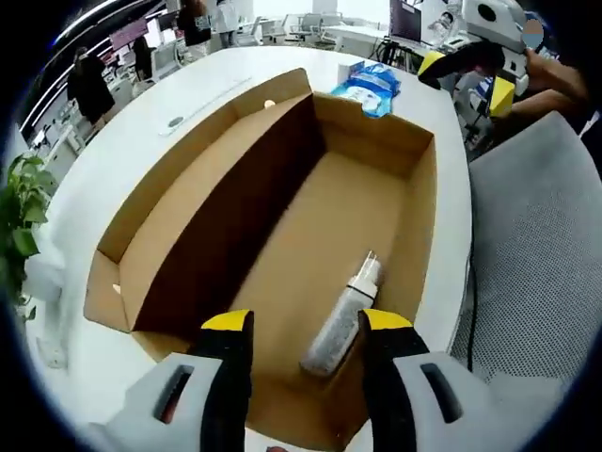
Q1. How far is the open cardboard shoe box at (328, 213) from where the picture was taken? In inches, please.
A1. That's 8.8 in.

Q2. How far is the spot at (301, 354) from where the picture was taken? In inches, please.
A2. That's 6.1 in.

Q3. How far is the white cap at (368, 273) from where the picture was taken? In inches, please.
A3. That's 6.6 in.

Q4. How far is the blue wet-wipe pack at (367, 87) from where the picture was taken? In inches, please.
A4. That's 13.2 in.

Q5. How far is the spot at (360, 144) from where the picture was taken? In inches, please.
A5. That's 9.3 in.

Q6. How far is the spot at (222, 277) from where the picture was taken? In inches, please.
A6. That's 6.8 in.

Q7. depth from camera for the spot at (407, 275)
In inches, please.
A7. Depth: 5.1 in.

